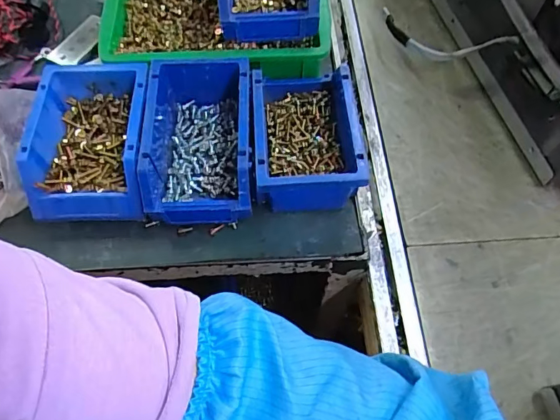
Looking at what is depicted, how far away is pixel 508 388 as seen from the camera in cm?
39.2

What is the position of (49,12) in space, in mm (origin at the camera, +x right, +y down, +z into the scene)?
(-308, -264, 582)

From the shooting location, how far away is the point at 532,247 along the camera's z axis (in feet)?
1.49

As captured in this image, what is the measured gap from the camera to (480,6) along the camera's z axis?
59.2 cm

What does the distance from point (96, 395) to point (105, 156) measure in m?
0.30

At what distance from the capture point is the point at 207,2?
1.746 feet

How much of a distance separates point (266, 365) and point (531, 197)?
373mm

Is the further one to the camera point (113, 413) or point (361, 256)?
point (361, 256)

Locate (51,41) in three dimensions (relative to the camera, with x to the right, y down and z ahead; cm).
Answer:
(-29.6, -21.8, 56.3)

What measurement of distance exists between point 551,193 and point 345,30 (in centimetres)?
34.5

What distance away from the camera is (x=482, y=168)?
50.1cm

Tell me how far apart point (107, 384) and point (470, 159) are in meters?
0.45

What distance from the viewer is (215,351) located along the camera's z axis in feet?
0.84

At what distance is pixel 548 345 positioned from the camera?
1.337 ft

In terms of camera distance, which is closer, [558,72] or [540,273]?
[540,273]

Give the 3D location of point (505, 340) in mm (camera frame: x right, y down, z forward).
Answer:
(214, 124, 413)

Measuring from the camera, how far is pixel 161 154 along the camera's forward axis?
47.4cm

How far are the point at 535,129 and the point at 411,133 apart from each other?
0.16m

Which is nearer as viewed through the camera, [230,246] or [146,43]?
[230,246]

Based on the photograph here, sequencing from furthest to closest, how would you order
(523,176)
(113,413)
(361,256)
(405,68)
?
(405,68), (523,176), (361,256), (113,413)

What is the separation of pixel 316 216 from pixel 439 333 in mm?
164

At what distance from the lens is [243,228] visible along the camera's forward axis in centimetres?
44.8

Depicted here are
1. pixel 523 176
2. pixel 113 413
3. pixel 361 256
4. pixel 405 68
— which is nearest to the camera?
pixel 113 413
